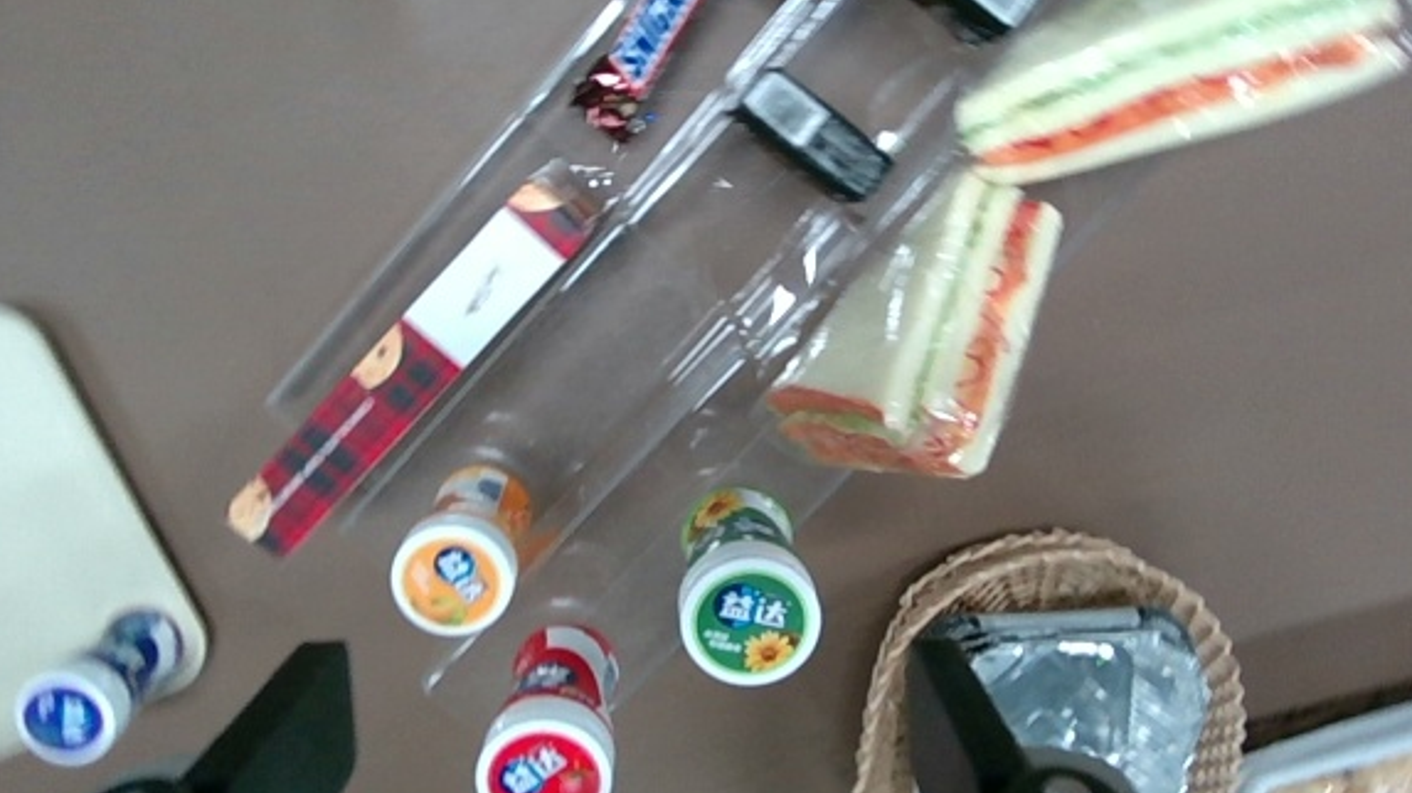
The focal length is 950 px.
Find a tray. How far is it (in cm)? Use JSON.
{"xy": [1, 466], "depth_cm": 58.6}
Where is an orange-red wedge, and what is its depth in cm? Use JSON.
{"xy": [920, 333], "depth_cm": 34.6}
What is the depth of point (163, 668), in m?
0.590
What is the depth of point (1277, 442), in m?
0.602
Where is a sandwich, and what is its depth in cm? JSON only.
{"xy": [1184, 35], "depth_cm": 33.5}
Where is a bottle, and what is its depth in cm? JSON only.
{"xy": [77, 710], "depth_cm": 52.9}
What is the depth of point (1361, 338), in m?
0.590
